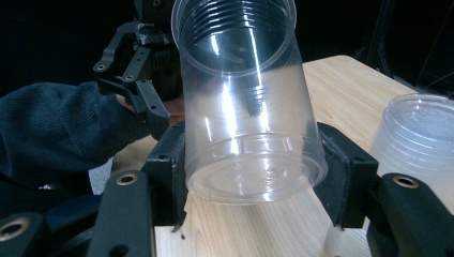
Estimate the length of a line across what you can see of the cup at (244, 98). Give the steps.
True span ≈ 4.5 cm
Edges: (185, 104), (307, 93)
Apparent span = √((307 − 185)² + (104 − 93)²) = 122 px
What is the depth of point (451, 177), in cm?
13.1
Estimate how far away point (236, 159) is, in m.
0.07
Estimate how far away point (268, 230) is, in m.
0.28
